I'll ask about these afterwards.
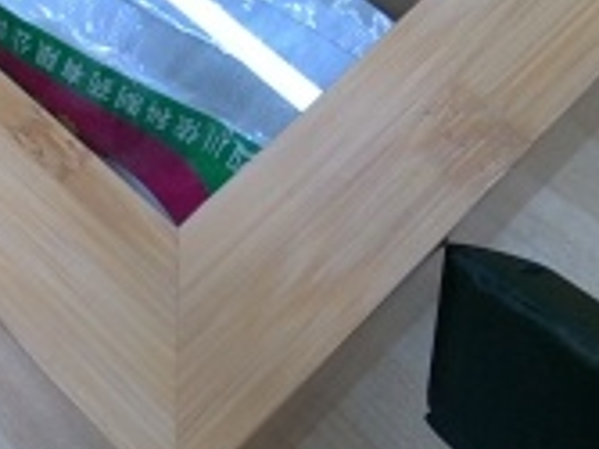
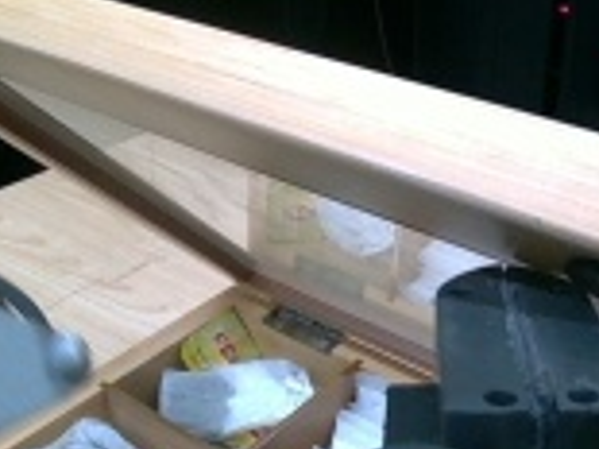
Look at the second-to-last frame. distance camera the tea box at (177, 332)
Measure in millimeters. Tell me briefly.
90 mm from the camera.
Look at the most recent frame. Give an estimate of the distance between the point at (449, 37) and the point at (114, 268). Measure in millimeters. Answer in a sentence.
I'd say 1366 mm.
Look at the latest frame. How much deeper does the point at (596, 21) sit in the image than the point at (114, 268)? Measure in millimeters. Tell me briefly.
1247 mm, approximately.
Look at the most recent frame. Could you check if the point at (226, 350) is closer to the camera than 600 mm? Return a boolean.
True
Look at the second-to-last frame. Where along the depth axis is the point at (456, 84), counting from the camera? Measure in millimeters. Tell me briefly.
Maybe 105 mm.
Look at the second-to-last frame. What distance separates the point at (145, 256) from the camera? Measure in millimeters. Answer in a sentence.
I'd say 93 mm.
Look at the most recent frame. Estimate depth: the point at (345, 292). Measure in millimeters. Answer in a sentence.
It's 317 mm away.
